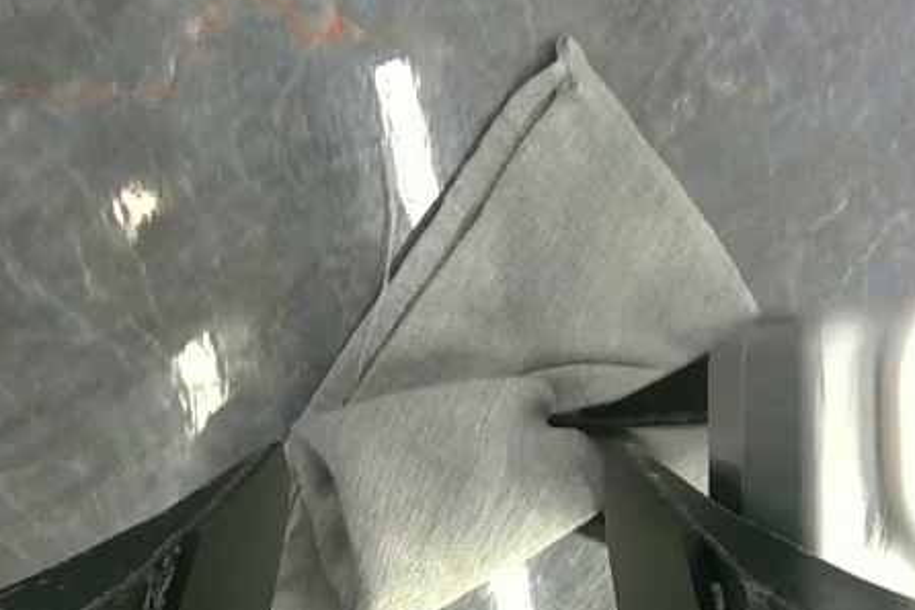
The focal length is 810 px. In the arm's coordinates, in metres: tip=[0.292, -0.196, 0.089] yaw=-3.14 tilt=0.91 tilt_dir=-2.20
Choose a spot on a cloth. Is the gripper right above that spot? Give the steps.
Cloth: at (567, 278)
Where the gripper would land: (261, 390)
Gap right in the picture ≈ 0.113 m
Gap up in the picture ≈ 0.023 m
Picture right, in the arm's axes = (cos(yaw), sin(yaw)) = (cos(-3.14), sin(-3.14)) = (-1.000, -0.002)
Picture up, in the arm's axes = (-sin(yaw), cos(yaw)) = (0.002, -1.000)
Move = gap right * picture right + gap up * picture up = 0.113 * (-1.000, -0.002) + 0.023 * (0.002, -1.000) = (-0.113, -0.023) m
Target = tip + move = (0.292, -0.196) + (-0.113, -0.023) = (0.179, -0.219) m
Distance to move = sqrt((-0.113)^2 + (-0.023)^2) = 0.115 m
Lined up (within 0.02 m)? 0.115 >= 0.02, so no
